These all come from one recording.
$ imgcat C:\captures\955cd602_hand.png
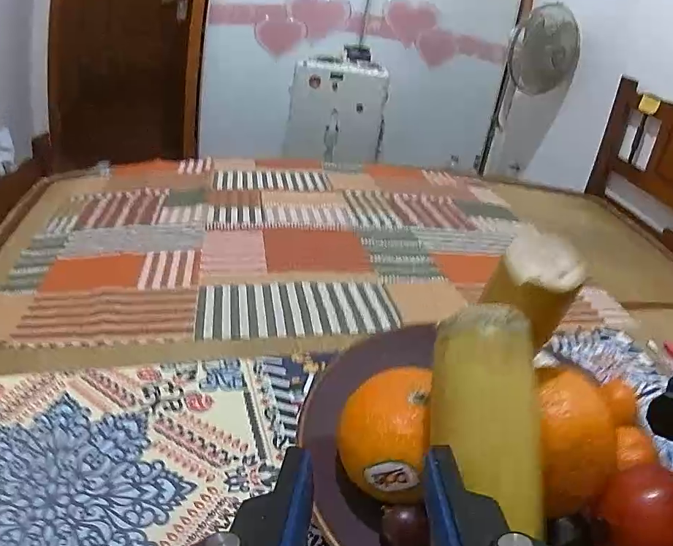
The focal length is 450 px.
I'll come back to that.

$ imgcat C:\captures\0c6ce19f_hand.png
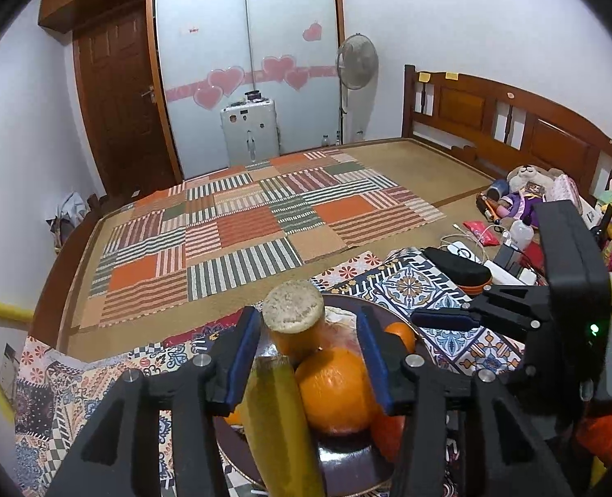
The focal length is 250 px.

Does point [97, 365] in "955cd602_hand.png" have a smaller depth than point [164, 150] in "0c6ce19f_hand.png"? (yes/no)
yes
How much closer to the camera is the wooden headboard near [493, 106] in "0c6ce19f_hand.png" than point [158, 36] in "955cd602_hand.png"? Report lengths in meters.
1.278 metres
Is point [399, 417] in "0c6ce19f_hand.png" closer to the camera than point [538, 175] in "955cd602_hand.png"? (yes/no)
yes
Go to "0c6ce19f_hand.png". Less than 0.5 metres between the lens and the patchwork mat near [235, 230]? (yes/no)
no
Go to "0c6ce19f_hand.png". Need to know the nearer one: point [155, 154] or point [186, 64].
point [186, 64]
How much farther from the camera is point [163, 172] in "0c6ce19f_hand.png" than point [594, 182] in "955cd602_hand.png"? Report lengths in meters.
0.636 metres
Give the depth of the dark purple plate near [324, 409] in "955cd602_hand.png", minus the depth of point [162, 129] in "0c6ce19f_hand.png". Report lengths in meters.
-1.274 metres
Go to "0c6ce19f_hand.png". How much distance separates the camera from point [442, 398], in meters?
0.055 metres
